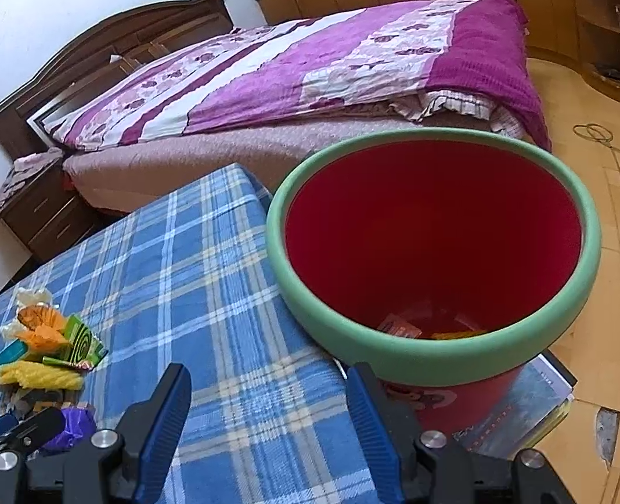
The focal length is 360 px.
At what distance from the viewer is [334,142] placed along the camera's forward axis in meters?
0.673

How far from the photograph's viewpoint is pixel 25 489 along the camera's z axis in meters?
0.047

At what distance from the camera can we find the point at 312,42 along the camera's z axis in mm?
1290

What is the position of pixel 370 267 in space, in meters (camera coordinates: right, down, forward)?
(0.067, 0.017, 0.391)

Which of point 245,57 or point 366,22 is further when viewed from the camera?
point 245,57

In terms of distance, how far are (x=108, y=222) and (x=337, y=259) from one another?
1738 mm

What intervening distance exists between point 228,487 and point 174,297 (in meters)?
0.178

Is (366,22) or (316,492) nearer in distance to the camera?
(316,492)

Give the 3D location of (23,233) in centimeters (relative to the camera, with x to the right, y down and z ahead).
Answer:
(-137.8, -12.1, 132.2)

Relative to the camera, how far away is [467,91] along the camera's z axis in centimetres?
51.2

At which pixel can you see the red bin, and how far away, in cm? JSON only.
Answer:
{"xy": [433, 248], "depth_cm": 38.6}

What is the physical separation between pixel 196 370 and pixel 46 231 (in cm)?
172.3

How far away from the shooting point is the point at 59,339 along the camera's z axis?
0.847ft

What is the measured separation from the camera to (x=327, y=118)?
706 mm

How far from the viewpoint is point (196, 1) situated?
7.264ft

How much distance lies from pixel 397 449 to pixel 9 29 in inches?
98.13

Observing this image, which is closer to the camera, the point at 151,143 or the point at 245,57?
the point at 151,143

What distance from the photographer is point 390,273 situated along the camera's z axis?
407 mm
